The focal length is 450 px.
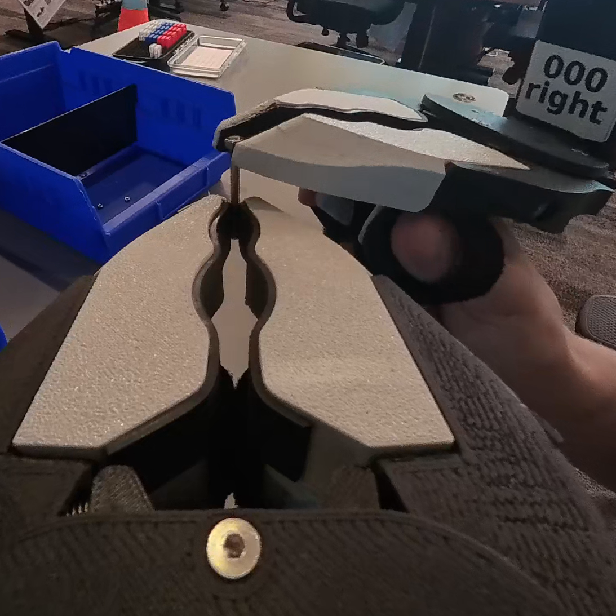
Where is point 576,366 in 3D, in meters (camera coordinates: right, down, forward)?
(0.124, 0.024, 0.249)

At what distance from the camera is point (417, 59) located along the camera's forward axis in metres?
1.844

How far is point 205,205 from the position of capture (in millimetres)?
113

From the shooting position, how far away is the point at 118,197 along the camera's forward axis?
0.458m

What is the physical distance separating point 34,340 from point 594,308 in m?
0.477

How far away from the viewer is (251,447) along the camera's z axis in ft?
0.986

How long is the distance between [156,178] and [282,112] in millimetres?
417

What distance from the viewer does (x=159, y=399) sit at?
0.070m

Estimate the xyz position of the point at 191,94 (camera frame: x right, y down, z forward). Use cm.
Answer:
(-13.2, -23.8, 46.0)

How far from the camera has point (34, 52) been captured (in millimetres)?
473

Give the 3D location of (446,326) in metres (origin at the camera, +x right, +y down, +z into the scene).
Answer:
(0.056, 0.005, 0.211)

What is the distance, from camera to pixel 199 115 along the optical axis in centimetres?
47.0

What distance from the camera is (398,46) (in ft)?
9.404

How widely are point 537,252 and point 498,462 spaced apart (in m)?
1.814

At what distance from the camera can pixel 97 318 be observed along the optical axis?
81 mm
